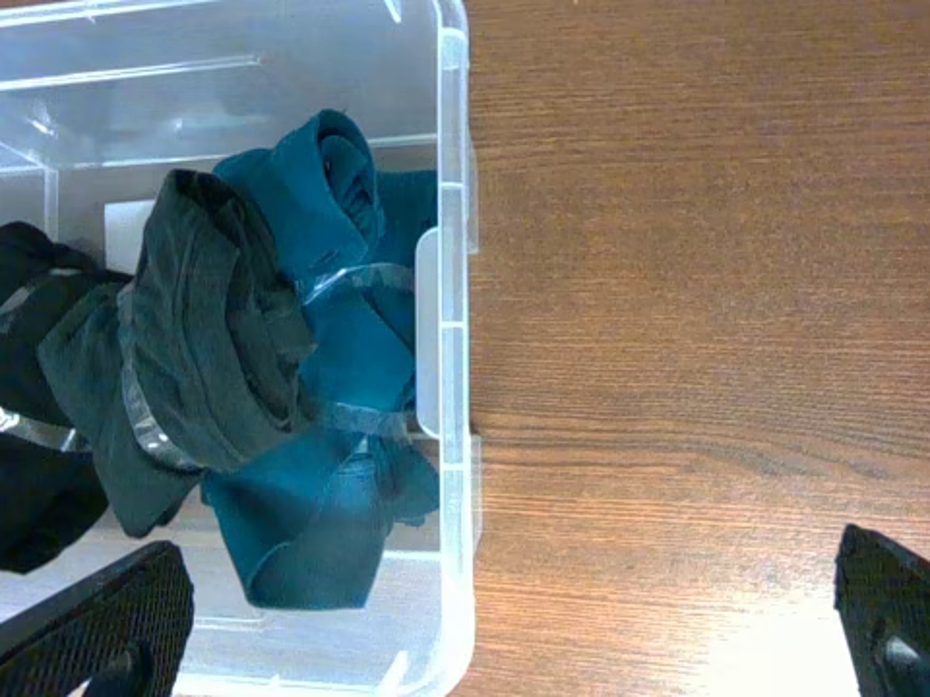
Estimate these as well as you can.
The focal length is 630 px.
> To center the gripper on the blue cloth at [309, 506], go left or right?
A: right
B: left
B
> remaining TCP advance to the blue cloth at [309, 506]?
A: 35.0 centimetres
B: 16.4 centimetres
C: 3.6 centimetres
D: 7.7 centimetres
B
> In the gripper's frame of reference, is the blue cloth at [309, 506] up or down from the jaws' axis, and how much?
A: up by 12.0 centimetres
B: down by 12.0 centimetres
B
